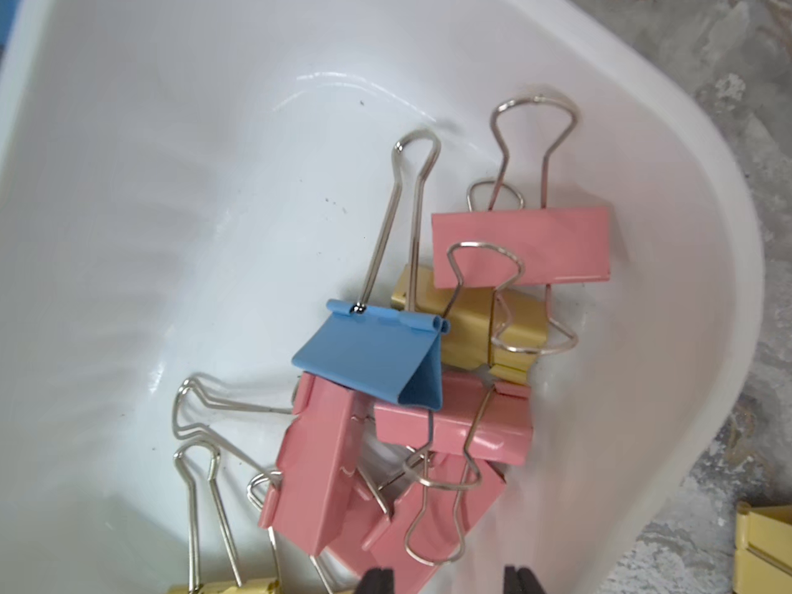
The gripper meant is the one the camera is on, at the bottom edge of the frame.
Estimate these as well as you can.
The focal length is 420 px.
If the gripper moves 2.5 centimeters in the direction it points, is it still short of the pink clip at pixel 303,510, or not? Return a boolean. true
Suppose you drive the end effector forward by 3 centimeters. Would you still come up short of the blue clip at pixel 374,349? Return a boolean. true
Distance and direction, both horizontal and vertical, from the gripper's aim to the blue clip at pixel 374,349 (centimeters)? left by 2.5 centimeters, up by 3.1 centimeters
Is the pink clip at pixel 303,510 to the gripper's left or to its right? left
